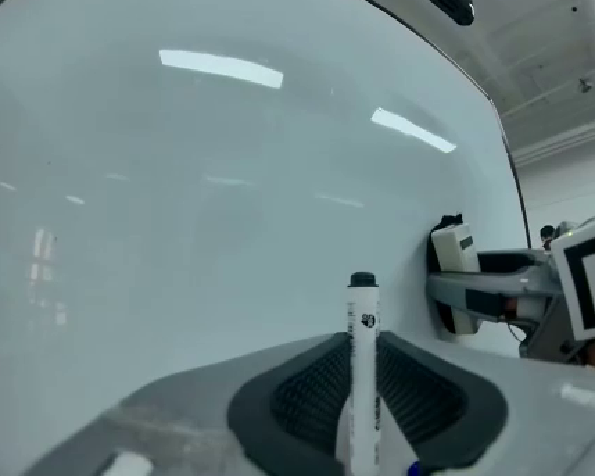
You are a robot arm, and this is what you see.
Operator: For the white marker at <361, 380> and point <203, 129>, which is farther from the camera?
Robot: point <203, 129>
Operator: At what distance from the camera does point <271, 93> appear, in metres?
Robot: 0.166 m
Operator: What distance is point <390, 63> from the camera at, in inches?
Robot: 9.2 in
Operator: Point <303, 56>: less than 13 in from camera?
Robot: yes
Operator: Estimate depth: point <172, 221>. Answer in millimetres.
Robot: 132 mm
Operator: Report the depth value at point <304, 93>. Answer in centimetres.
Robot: 17.6 cm
